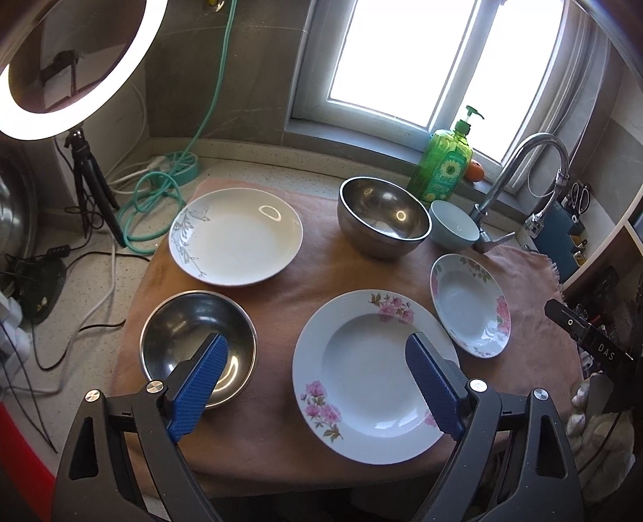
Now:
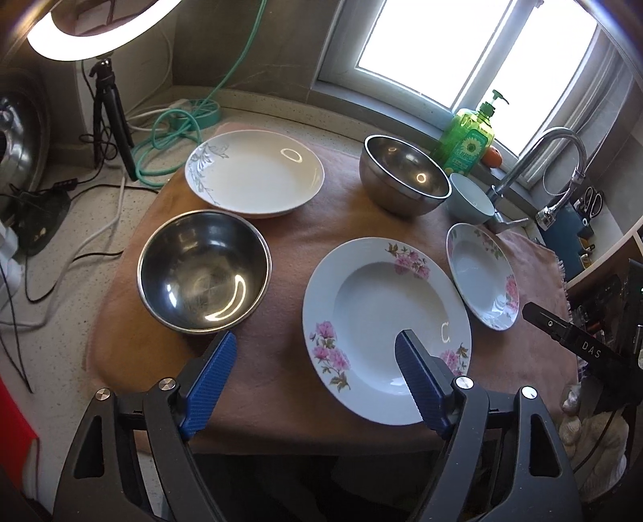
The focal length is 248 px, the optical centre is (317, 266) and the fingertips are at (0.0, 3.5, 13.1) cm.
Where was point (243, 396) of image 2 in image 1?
[249, 450]
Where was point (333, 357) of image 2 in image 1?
[325, 412]
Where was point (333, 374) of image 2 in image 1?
[325, 427]
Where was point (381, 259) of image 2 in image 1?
[365, 312]
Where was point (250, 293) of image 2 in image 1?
[243, 364]
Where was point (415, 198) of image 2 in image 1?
[394, 244]
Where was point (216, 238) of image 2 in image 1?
[207, 315]
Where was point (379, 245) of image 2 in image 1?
[362, 298]
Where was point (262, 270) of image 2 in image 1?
[251, 343]
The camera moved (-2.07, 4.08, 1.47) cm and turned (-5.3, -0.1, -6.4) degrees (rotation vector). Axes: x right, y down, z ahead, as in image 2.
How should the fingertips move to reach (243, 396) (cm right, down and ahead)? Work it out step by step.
In image 1: (249, 450)
Lens distortion: too large to triangulate
Depth by eye ≈ 18.5 cm
Right of the camera ≈ -6.3 cm
Down from the camera ≈ 11.1 cm
Offset = (right, down, depth) - fingertips = (-6.3, 11.1, 18.5) - (0.0, 3.5, 13.1) = (-6.3, 7.6, 5.4) cm
If I closed now, would that point be between the fingertips? no
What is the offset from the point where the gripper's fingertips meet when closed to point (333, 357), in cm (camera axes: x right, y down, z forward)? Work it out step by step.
In image 1: (325, 412)
Lens distortion: too large to triangulate
Depth by eye ≈ 20.1 cm
Right of the camera ≈ 1.4 cm
Down from the camera ≈ 7.7 cm
Offset = (right, down, depth) - fingertips = (1.4, 7.7, 20.1) - (0.0, 3.5, 13.1) = (1.4, 4.2, 7.0) cm
If I closed now, would that point be between the fingertips? no
